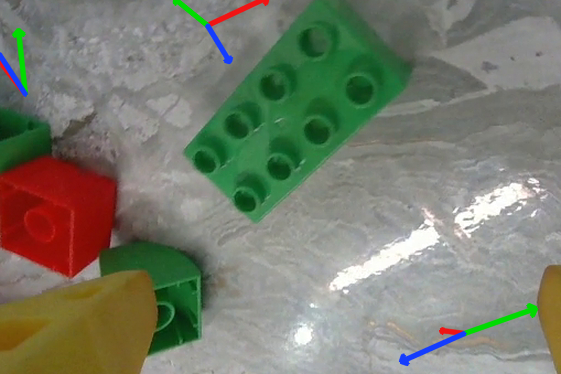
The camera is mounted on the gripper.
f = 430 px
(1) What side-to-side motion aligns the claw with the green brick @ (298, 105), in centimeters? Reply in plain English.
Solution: My estimate is 1.3 centimeters to the left.
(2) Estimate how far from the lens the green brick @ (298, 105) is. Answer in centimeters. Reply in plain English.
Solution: 11.4 centimeters from the camera.
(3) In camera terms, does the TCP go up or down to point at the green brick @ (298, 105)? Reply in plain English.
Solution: In the picture, up.
